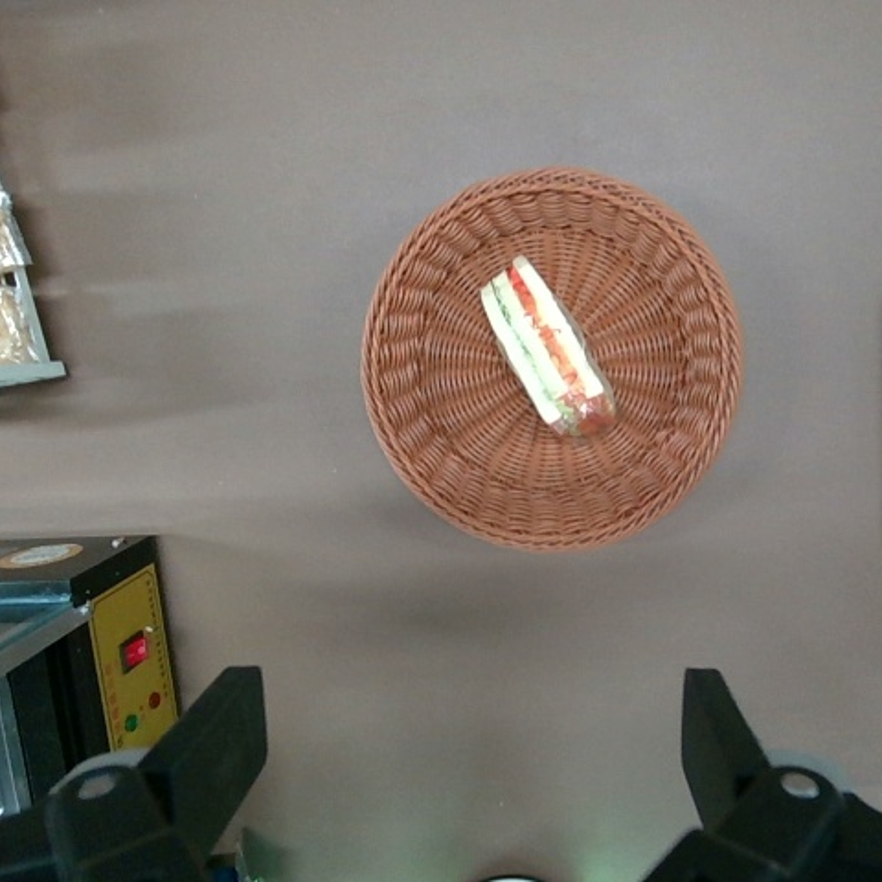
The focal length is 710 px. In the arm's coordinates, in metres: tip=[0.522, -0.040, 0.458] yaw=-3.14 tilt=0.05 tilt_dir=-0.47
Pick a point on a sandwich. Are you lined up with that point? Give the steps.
Sandwich: pixel (548, 348)
Going straight down, the gripper lands at: (537, 436)
Offset right in the image ≈ 0.012 m
Offset up in the image ≈ 0.074 m
Image right, in the arm's axes = (cos(yaw), sin(yaw)) = (cos(-3.14), sin(-3.14)) = (-1.000, -0.002)
Image up, in the arm's axes = (-sin(yaw), cos(yaw)) = (0.002, -1.000)
Move = offset right · image right + offset up · image up = 0.012 · (-1.000, -0.002) + 0.074 · (0.002, -1.000) = (-0.012, -0.074) m
Goal = tip + move = (0.522, -0.040) + (-0.012, -0.074) = (0.510, -0.114) m
Length of the move = √((-0.012)² + (-0.074)²) = 0.075 m
Lined up (within 0.02 m)? 0.075 ≥ 0.02, so no
